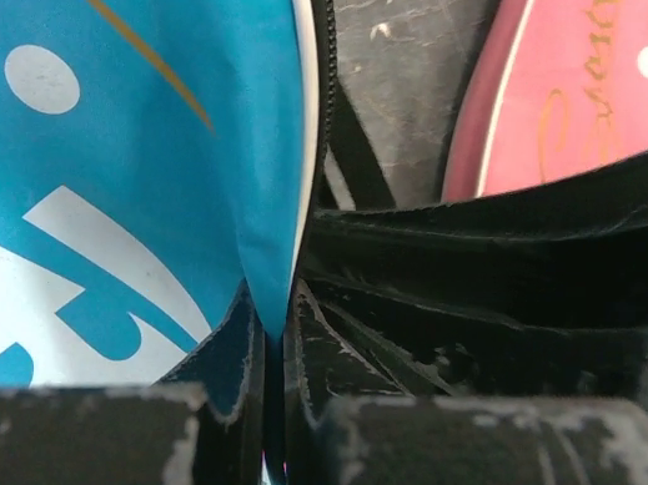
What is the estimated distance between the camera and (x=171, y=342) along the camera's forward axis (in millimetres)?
197

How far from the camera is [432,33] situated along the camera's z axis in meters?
0.29

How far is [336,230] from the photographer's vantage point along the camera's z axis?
16.0cm

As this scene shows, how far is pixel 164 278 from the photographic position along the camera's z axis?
19.0 centimetres

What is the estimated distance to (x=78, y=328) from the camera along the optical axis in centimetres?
18.8

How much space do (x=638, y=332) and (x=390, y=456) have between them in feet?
0.25

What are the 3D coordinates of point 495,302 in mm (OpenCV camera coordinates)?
(44, 15, 145)

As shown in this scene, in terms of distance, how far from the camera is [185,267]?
7.35 inches

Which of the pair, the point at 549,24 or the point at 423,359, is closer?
the point at 423,359

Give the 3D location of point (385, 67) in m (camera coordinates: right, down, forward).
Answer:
(0.030, -0.089, 0.273)

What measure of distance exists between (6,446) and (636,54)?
33.6 cm

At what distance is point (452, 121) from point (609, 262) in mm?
197

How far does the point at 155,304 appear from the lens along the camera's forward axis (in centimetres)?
19.3

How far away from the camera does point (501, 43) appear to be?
0.889ft

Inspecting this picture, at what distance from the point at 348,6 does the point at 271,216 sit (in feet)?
0.63

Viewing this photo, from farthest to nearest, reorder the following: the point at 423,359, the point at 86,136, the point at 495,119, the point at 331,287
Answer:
1. the point at 495,119
2. the point at 86,136
3. the point at 331,287
4. the point at 423,359

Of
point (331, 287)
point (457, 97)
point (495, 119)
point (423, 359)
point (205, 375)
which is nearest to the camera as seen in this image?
point (205, 375)

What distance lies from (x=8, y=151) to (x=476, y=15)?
24.9 centimetres

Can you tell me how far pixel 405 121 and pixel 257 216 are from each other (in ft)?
0.64

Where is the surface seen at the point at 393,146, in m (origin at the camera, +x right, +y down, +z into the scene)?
(0.035, -0.050, 0.279)

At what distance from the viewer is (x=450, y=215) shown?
0.14 metres

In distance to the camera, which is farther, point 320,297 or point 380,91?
point 380,91

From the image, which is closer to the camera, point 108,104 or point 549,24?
point 108,104
